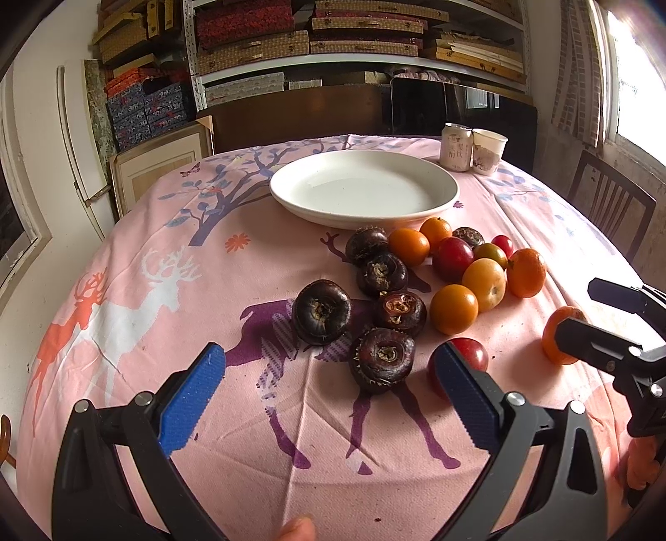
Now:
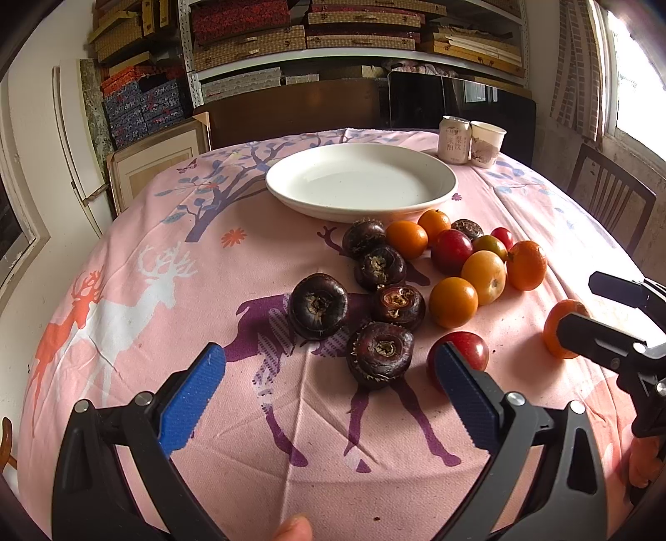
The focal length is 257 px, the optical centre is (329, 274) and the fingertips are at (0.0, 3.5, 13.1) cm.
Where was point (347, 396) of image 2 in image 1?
[350, 400]
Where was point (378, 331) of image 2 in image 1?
[380, 336]
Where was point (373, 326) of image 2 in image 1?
[375, 331]
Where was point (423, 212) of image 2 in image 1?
[425, 220]
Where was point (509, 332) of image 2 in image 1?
[508, 338]
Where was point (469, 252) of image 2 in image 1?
[470, 259]
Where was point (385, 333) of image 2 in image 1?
[387, 339]
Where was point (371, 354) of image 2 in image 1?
[373, 360]
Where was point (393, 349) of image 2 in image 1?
[395, 355]
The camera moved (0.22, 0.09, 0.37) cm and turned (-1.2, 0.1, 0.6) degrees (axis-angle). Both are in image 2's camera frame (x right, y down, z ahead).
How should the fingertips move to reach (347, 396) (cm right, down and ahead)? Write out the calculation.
In image 1: (350, 400)
Lens distortion: small
With the camera's turn undone = (350, 400) rotated by (1.2, -0.1, -0.6) degrees = (351, 393)
Disparity in x = 351 - 347 = 4 px, too small to triangulate
Depth ~ 14.6 cm
Right of the camera ~ 1.1 cm
Down from the camera ~ 7.6 cm
Offset = (right, down, depth) - fingertips = (1.1, 7.6, 14.6) - (0.0, 3.5, 13.1) = (1.1, 4.1, 1.5) cm
Is that point where the fingertips would close? no
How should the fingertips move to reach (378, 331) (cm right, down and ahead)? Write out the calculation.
In image 1: (380, 336)
Lens distortion: small
With the camera's turn undone = (380, 336) rotated by (1.2, -0.1, -0.6) degrees = (380, 330)
Disparity in x = 380 - 378 = 2 px, too small to triangulate
Depth ~ 15.7 cm
Right of the camera ~ 3.1 cm
Down from the camera ~ 3.6 cm
Offset = (right, down, depth) - fingertips = (3.1, 3.6, 15.7) - (0.0, 3.5, 13.1) = (3.1, 0.1, 2.6) cm
Is that point where the fingertips would close? no
